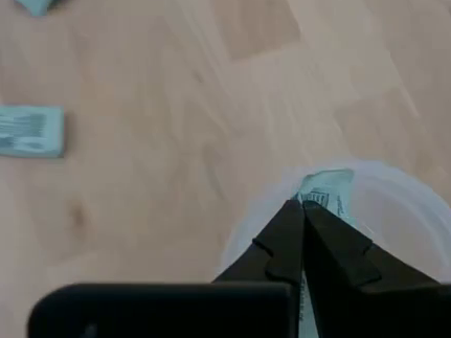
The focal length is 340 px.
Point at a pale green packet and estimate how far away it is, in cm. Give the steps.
Position in the image: (19, 131)
Opposite edges: (11, 155), (13, 106)
Size in pixels = sqrt((13 - 11)^2 + (155 - 106)^2) = 49 px
Actual size: about 3.0 cm
Depth = focal length * actual size / size in pixels = 340 * 3.0 / 49 = 20.8 cm
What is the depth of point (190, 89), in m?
0.21
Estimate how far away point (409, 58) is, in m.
0.21
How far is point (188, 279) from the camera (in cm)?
18.6
